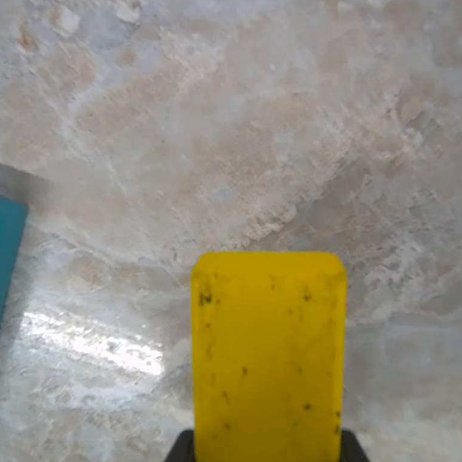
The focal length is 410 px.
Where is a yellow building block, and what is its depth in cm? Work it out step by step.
Location: (266, 299)
Edge pixels: (196, 417), (340, 417)
Size in the image = 340 − 196 = 144 px
Physical size ≈ 2.7 cm
Depth = focal length × physical size / size in the image = 410 × 2.7 / 144 = 7.7 cm
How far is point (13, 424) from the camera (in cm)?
12.3
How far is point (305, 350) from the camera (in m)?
0.075
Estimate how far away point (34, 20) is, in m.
0.109
